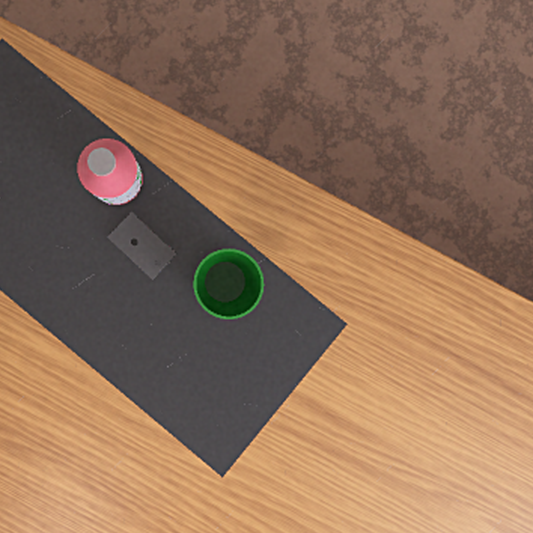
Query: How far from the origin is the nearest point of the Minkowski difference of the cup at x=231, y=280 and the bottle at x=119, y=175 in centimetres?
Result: 12.0 cm
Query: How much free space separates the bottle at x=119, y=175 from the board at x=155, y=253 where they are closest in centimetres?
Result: 1.3 cm
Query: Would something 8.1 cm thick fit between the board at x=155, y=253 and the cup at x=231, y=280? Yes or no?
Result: no
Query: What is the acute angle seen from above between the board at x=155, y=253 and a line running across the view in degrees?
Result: 43°
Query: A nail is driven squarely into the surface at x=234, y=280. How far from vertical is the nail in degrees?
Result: 1°
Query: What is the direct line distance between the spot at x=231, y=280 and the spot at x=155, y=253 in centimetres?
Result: 10.4 cm
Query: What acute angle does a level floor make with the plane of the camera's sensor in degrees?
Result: 5°
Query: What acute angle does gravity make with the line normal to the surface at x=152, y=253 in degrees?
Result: 2°
